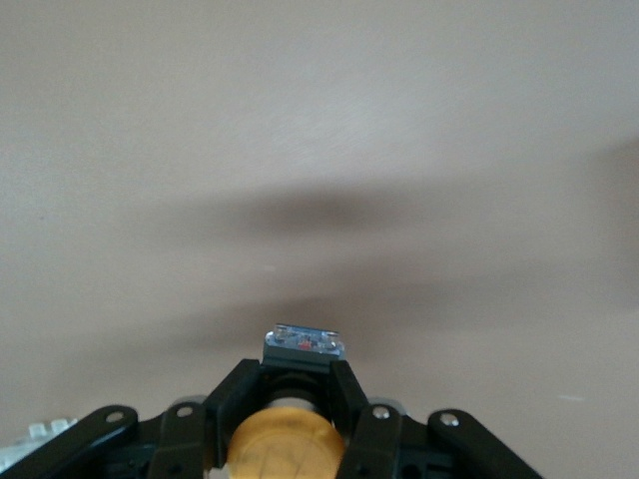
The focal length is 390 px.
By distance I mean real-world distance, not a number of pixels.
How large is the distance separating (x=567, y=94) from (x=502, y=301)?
0.135 metres

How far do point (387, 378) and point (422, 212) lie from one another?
0.383 ft

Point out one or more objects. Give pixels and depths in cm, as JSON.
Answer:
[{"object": "yellow button", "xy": [285, 449], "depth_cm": 11.9}]

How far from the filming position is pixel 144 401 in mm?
272

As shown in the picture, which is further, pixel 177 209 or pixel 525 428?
pixel 525 428

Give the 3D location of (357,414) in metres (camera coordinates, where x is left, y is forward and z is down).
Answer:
(-0.011, 0.115, 0.052)

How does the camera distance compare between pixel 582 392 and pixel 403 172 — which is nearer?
pixel 403 172

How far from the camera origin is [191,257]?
0.253 m

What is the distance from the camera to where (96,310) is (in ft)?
0.855

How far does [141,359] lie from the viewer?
0.266 meters

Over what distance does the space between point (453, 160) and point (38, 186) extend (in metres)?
0.265

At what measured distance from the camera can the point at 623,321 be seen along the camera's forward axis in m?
0.256

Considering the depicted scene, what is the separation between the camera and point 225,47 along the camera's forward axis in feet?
0.757

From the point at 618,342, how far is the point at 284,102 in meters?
0.272

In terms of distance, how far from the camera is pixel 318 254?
9.90 inches

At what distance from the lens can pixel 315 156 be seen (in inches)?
9.48

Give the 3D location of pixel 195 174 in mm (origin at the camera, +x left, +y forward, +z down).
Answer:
(80, 244, -42)
